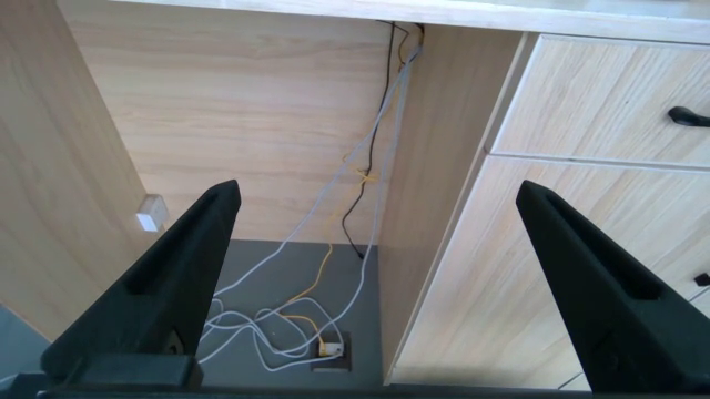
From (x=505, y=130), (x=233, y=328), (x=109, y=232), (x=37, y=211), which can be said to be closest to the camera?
(x=505, y=130)

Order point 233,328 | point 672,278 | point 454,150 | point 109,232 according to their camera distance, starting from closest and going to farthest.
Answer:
1. point 454,150
2. point 672,278
3. point 109,232
4. point 233,328

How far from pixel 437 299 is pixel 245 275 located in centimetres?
74.5

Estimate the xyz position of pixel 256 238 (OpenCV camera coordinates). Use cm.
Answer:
(-32.9, 9.0, 129.9)

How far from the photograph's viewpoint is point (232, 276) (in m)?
1.206

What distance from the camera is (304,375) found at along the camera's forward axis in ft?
3.414

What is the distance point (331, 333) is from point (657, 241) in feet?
2.673

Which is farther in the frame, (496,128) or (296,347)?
(296,347)

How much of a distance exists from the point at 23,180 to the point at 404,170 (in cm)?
75.8

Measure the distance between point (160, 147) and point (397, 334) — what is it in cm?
78.7

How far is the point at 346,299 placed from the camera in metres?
1.170

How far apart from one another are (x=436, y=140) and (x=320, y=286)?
2.367 ft

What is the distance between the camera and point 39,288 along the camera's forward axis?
798 millimetres

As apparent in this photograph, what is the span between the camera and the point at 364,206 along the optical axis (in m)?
1.165

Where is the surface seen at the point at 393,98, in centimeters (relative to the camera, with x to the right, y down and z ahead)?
(9.3, -26.7, 88.8)

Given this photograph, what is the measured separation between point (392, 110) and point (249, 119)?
14.18 inches

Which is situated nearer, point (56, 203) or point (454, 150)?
point (454, 150)

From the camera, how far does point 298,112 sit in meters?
0.943

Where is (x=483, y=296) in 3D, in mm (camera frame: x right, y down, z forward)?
(215, 140, 636)

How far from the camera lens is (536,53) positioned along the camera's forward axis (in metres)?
0.334

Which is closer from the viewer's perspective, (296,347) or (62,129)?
(62,129)

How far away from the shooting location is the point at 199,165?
107.7 cm

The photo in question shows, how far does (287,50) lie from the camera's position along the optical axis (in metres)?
0.832
